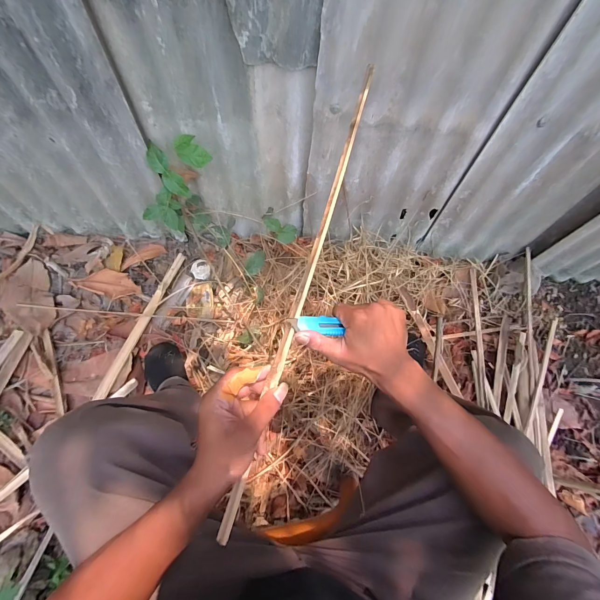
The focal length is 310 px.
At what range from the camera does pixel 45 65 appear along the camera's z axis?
531 mm

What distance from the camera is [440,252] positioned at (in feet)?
3.119

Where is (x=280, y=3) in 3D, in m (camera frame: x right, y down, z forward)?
(-0.029, -0.450, 0.479)

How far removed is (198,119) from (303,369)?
62.6 centimetres

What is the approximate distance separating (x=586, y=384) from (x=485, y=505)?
826mm

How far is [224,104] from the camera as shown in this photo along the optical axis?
62.6 centimetres

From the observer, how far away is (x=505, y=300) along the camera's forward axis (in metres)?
0.932

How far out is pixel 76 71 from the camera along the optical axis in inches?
21.25

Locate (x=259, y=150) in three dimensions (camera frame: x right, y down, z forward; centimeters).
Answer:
(-9.3, -34.0, 71.9)

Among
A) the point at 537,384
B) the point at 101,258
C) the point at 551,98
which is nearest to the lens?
the point at 551,98

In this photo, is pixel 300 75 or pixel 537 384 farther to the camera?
pixel 537 384

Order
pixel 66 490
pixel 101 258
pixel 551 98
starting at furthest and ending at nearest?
1. pixel 101 258
2. pixel 551 98
3. pixel 66 490

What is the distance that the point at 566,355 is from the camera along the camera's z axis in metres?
0.914

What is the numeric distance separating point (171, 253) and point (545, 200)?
0.997 meters

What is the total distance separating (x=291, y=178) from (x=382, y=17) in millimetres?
360

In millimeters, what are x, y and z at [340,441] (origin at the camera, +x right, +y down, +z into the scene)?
(95, 332, 741)

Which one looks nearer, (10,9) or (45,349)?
(10,9)

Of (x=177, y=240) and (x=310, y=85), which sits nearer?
(x=310, y=85)

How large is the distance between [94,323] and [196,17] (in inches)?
28.95

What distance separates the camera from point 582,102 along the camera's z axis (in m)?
0.545

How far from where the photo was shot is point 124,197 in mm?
822

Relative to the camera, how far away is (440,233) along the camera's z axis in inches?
34.83

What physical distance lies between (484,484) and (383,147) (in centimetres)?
62.7
